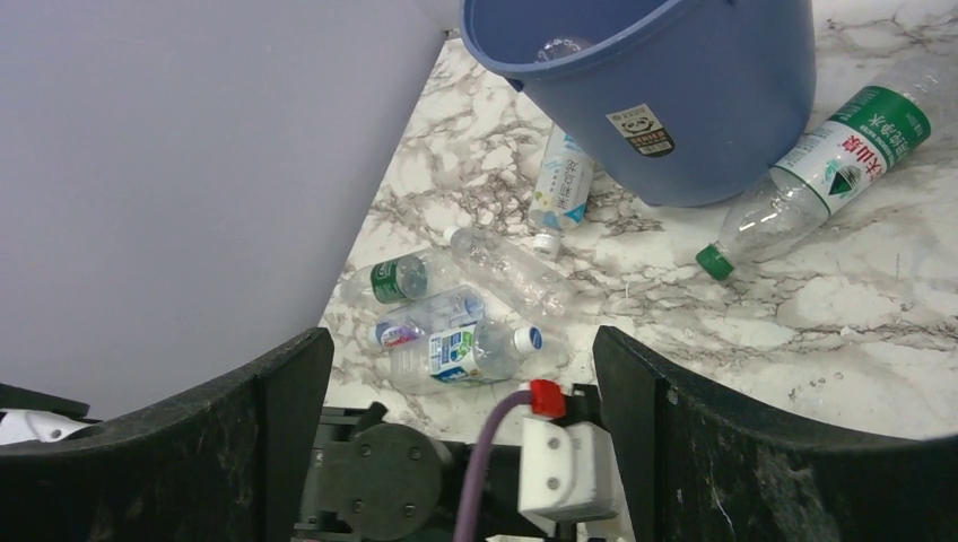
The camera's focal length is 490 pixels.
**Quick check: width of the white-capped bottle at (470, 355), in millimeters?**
64 mm

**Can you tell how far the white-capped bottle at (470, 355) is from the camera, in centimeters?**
54.1 cm

